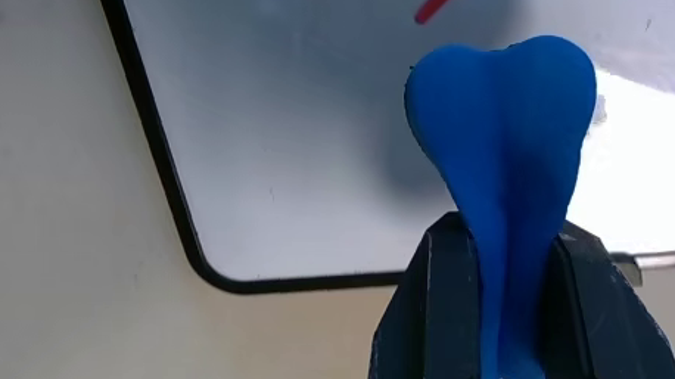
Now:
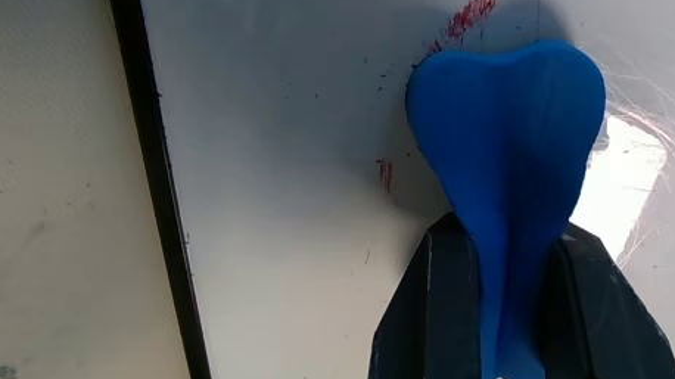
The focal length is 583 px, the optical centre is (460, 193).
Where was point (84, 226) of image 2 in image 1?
[47, 39]
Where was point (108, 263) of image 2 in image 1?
[74, 78]
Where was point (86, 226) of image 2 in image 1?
[48, 39]
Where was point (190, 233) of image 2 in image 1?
[144, 45]
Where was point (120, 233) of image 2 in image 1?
[80, 47]
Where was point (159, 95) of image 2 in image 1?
out of view
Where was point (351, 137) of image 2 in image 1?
out of view
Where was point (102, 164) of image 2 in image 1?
out of view
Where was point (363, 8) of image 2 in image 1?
out of view
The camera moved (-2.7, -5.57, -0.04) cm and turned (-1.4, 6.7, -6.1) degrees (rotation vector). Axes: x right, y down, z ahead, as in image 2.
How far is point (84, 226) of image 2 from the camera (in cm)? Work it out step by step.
Match in image 1: (47, 39)
Lens distortion: too large to triangulate
Depth by eye ≈ 11.9 cm
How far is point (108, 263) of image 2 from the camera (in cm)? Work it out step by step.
Match in image 1: (74, 78)
Lens distortion: small
With the camera's turn undone = (74, 78) rotated by (1.4, -6.7, 6.1) degrees = (-18, 4)
Shift in y = 4 − 263 = -259 px
Pixels from centre = 4 − 193 = -189 px
Depth = (focal length × move down − pixels from centre × move ahead) / shift = (583 × (-5.57) − (-189) × (-0.04)) / (-259) = (-3247.31 − 7.56) / (-259) = -3254.87 / (-259) = 12.6 cm
